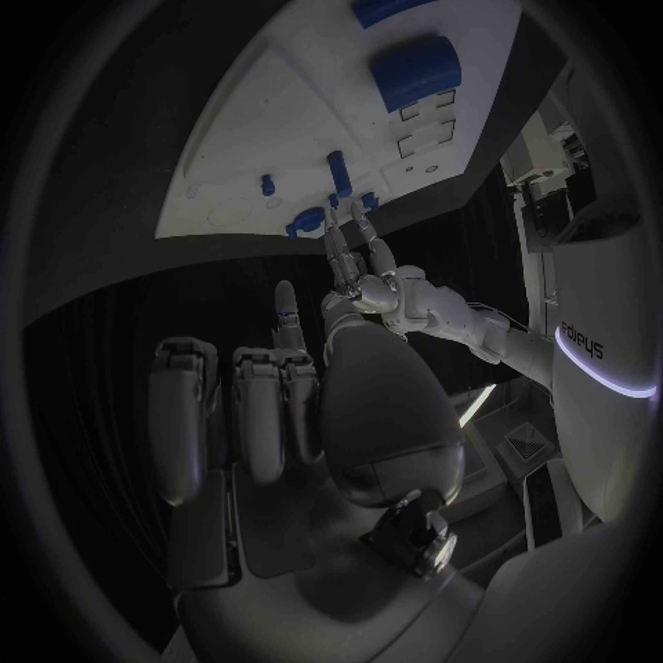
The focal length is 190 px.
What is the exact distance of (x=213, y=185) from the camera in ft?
0.482

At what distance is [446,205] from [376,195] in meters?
0.424

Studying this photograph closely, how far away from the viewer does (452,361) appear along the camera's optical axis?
1289 mm

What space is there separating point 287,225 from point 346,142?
0.203 metres

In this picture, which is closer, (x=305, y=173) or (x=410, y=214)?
(x=305, y=173)

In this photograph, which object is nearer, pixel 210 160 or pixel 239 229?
pixel 210 160

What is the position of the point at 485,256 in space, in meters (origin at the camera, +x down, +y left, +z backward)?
(-0.446, -1.182, -1.049)

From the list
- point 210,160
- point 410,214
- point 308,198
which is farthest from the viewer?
point 410,214

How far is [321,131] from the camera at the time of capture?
0.125m

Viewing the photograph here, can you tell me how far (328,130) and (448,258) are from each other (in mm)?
1303

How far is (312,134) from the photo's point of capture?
0.410 feet

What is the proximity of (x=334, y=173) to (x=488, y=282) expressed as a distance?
1.499m

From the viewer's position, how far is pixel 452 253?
1.090 meters

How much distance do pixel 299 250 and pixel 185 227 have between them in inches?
15.08

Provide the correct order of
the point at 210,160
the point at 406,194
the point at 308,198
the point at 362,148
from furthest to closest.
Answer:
the point at 406,194 → the point at 308,198 → the point at 362,148 → the point at 210,160

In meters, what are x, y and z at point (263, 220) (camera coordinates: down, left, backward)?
(-0.143, 0.103, -0.270)

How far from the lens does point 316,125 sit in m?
0.116

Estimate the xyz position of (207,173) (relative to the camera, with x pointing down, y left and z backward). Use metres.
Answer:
(-0.105, 0.099, -0.114)

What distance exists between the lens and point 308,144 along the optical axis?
0.442 feet

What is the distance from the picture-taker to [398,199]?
38.7 cm

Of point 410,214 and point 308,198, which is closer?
point 308,198

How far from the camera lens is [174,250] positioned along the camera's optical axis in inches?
8.52

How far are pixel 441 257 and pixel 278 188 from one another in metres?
1.245
